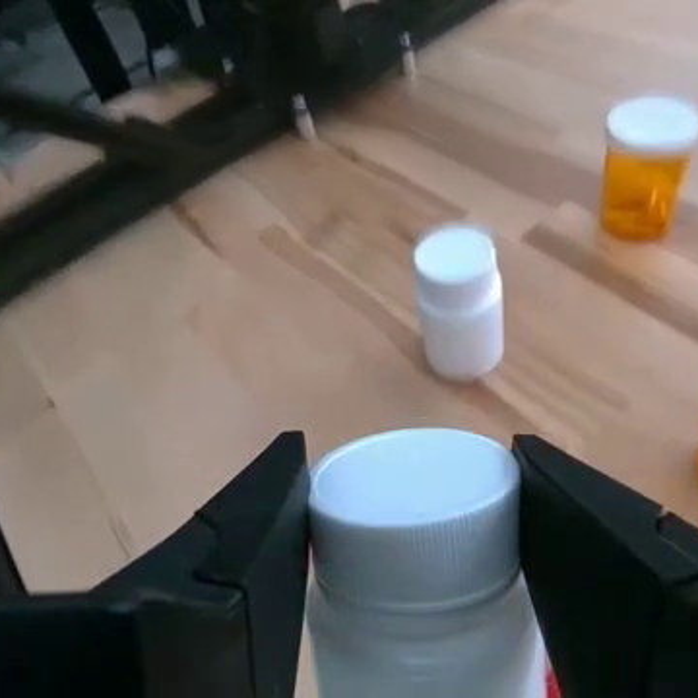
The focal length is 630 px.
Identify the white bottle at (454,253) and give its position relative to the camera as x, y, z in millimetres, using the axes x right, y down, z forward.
(42, -43, 279)
